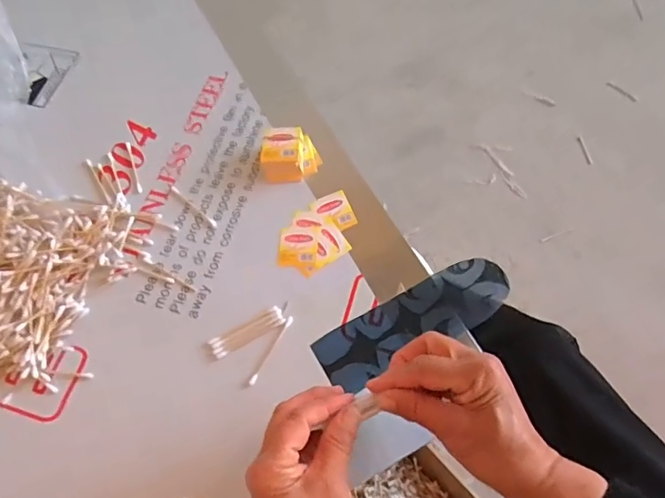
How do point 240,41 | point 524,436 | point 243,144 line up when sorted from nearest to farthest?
point 524,436 → point 243,144 → point 240,41

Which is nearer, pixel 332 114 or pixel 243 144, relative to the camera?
pixel 243 144

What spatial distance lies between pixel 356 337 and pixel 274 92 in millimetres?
312

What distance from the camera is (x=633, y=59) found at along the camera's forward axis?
1059 mm

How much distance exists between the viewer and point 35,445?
435 mm

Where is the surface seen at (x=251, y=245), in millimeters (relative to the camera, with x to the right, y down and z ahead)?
(-83, -4, 503)

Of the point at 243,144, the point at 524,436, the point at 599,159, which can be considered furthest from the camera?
the point at 599,159

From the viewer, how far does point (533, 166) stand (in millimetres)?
1024

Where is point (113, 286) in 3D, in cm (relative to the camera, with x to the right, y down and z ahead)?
(-22.0, 3.8, 49.1)

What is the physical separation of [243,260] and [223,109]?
19.9cm

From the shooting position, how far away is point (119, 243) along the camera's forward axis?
502 mm

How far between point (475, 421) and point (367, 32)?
1.02 metres

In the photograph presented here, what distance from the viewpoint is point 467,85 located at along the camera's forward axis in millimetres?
1096

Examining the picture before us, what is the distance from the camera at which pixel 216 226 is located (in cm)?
51.4

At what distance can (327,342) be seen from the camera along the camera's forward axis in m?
0.46

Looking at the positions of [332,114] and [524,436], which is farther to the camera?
[332,114]

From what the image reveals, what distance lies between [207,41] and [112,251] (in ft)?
1.19

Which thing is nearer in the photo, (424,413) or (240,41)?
(424,413)

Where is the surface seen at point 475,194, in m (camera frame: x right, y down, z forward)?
(0.297, -0.113, 1.011)

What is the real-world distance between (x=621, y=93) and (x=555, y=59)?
16.1cm

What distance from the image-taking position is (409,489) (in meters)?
0.76

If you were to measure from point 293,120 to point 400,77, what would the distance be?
2.178 feet

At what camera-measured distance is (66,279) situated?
48.9cm
